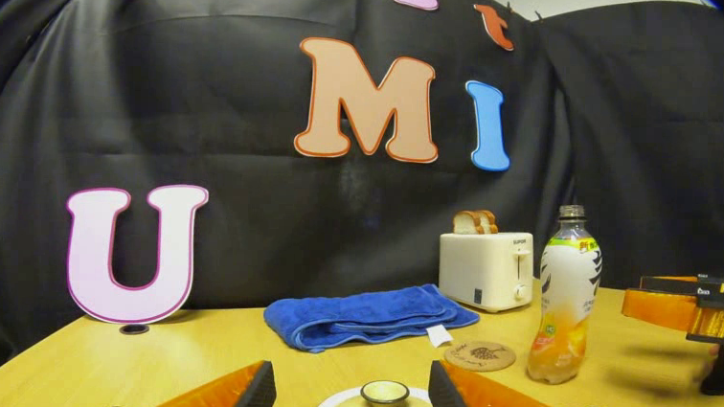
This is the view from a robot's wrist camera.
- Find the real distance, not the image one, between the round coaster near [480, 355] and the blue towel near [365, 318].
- 19.3 centimetres
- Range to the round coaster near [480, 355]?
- 32.7 centimetres
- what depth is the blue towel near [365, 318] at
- 44.9 centimetres
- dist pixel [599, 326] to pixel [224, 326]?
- 67.1 centimetres
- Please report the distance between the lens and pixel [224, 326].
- 45.8 centimetres
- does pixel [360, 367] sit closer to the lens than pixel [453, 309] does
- yes
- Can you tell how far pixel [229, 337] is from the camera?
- 40.4 centimetres
